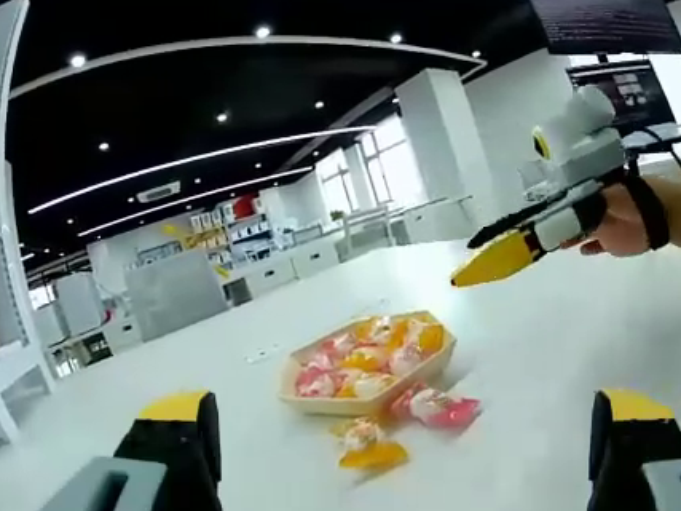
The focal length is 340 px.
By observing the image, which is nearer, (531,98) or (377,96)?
(531,98)

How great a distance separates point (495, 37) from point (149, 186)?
20.211ft

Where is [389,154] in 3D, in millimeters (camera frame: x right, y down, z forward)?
(793, -1680, 5387)

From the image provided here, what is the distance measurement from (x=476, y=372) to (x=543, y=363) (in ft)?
0.225

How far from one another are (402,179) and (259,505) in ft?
17.961

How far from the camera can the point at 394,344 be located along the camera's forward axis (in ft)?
1.282

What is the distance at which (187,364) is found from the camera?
0.635 meters

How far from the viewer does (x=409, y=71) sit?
4.277 meters

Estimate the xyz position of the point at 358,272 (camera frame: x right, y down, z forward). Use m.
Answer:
(0.054, 0.052, 1.056)

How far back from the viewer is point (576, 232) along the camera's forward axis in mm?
194

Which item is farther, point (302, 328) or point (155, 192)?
point (155, 192)

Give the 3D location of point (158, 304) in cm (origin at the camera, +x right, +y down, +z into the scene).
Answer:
(-84.4, 22.9, 137.9)

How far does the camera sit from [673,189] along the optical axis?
16.4 centimetres

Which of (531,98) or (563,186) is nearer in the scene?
(563,186)

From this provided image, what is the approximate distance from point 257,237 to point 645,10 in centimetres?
621.6

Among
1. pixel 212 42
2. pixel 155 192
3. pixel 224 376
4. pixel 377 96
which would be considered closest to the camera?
pixel 224 376

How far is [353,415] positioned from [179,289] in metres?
1.356

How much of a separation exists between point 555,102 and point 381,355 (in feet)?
16.238

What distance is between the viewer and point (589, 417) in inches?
6.74

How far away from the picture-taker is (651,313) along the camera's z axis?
0.756 feet

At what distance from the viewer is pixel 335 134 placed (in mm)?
5575

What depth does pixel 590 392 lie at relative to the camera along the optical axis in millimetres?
194

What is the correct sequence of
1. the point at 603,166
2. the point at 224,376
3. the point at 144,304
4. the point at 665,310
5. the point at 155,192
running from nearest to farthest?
the point at 603,166, the point at 665,310, the point at 224,376, the point at 144,304, the point at 155,192
